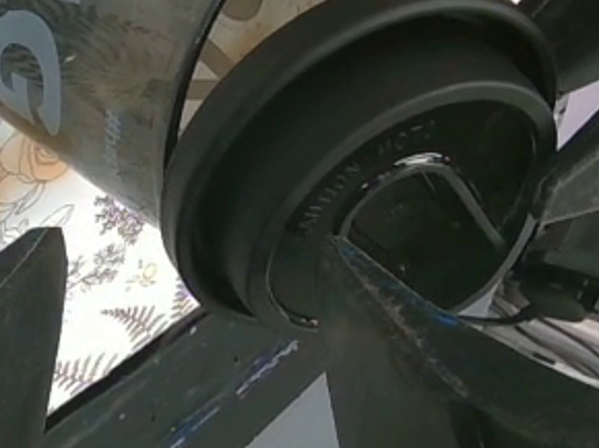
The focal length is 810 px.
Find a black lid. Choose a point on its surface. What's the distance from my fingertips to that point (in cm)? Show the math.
Where the fingertips would meet: pixel (187, 250), depth ≈ 14.9 cm
Black lid: pixel (387, 122), depth ≈ 13.3 cm
Ahead = object depth - fingertip depth = 13.3 - 14.9 = -1.6 cm
Right of the fingertips ≈ 3.3 cm
Down from the fingertips ≈ -2.3 cm
Distance = √(ahead² + right² + down²) = √((-1.6)² + 3.3² + (-2.3)²) = 4.3 cm
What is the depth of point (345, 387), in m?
0.118
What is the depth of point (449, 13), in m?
0.143
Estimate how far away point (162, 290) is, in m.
0.346
